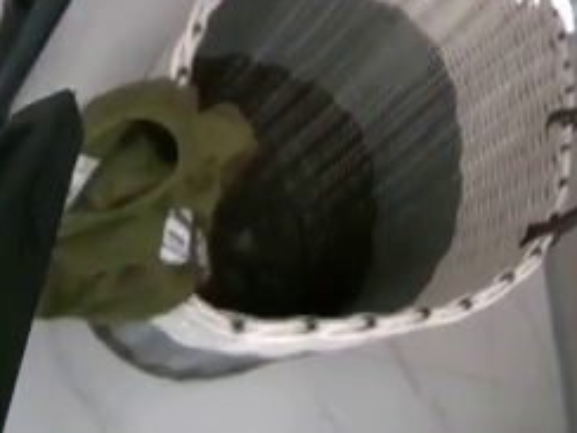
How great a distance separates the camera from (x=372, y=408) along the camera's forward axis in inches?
39.70

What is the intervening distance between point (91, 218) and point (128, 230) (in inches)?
0.95

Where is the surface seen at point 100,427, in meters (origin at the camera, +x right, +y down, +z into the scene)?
(-0.195, 0.216, 0.827)

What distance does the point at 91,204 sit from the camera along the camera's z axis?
438mm

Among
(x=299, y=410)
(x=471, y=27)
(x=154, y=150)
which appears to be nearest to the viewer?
(x=154, y=150)

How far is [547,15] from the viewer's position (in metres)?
0.72

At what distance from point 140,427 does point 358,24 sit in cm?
49.5

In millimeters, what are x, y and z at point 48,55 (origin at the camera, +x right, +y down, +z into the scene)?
(-294, -198, 930)

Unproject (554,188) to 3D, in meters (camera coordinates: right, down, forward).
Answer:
(0.211, -0.023, 0.605)

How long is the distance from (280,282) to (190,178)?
57.0 cm

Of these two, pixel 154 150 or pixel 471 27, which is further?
pixel 471 27

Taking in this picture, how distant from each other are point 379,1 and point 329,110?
180mm

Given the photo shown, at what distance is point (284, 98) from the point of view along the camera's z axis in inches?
36.92

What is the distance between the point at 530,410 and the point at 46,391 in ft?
2.30

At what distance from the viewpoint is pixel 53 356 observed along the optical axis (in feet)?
2.69

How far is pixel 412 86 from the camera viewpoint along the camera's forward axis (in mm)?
873

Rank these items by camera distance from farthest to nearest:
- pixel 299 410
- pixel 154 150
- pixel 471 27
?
pixel 299 410 → pixel 471 27 → pixel 154 150

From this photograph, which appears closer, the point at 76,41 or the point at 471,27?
the point at 471,27

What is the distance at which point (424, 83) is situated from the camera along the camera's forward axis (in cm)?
85.7

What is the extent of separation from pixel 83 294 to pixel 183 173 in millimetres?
110

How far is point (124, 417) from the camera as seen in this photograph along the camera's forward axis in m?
0.84

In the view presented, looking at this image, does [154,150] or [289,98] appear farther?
[289,98]

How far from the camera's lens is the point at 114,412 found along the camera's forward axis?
2.749ft
